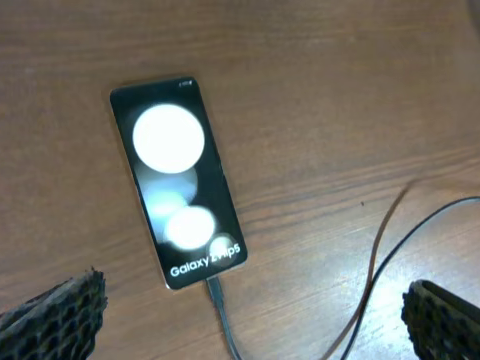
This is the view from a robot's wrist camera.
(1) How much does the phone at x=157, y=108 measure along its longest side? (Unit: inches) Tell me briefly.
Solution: Along its longest axis, the phone at x=157, y=108 measures 6.5 inches.
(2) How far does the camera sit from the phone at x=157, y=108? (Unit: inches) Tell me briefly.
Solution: The camera sees the phone at x=157, y=108 at a depth of 10.3 inches.
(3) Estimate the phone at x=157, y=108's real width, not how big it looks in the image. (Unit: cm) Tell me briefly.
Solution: The phone at x=157, y=108 measures 7.1 centimetres across.
